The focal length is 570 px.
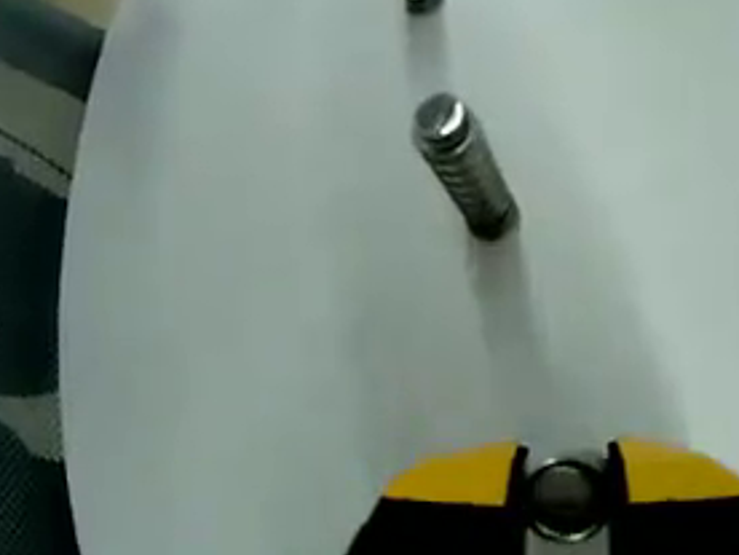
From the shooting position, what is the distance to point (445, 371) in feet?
0.530

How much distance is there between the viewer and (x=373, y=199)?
188mm

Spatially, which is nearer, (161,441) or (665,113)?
(665,113)

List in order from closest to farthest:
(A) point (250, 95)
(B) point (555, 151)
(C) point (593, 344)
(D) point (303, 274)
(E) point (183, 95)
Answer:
1. (C) point (593, 344)
2. (B) point (555, 151)
3. (D) point (303, 274)
4. (A) point (250, 95)
5. (E) point (183, 95)

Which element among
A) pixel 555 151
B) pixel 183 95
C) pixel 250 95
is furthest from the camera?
pixel 183 95

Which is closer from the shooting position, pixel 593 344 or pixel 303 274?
pixel 593 344

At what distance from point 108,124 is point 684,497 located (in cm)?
29.3

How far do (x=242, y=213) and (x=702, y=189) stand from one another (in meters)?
0.161

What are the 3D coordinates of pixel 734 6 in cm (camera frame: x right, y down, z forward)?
(12.8, -9.8, 15.4)

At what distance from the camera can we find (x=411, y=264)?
0.176 m

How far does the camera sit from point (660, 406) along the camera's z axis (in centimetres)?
13.4

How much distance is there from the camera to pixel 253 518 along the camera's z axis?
0.174 m

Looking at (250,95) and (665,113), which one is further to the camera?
(250,95)

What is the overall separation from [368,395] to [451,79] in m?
0.112

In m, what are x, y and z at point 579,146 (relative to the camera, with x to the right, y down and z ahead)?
(0.065, -0.041, 0.164)

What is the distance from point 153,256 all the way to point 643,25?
0.211 metres

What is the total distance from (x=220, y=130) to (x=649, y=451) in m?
0.202

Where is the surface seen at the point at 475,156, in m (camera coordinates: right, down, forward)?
(0.024, -0.028, 0.128)

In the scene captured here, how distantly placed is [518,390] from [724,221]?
0.078 metres

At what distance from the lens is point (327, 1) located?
233 mm

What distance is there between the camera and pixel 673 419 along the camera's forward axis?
0.131 meters

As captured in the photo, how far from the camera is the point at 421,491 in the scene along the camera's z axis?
9.1 cm

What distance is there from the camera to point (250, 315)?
19.5cm
